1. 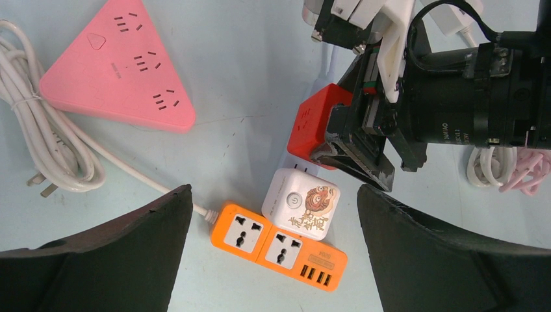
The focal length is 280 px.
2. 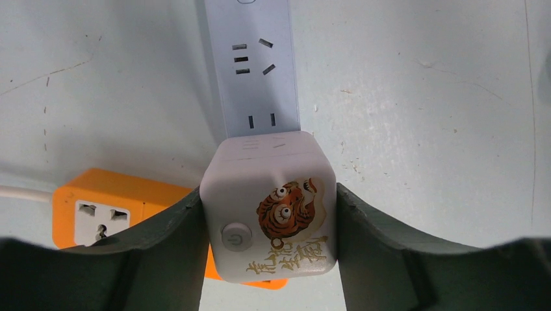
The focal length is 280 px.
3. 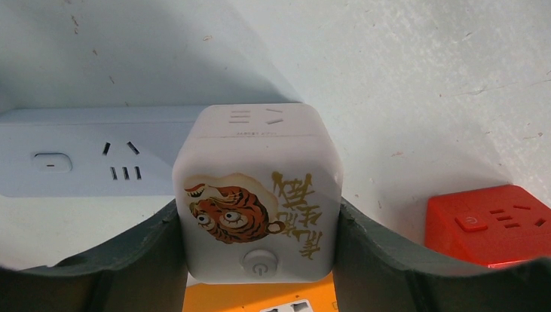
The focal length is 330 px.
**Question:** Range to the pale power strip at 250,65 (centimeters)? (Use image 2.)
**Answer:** 15.2 cm

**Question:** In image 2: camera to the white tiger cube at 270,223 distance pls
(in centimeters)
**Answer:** 11.7 cm

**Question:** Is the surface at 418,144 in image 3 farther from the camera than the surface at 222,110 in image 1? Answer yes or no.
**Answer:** no

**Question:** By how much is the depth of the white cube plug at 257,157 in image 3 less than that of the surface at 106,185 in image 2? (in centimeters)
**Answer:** 8.0 cm

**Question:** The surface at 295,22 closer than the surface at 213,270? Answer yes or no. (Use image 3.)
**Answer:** no

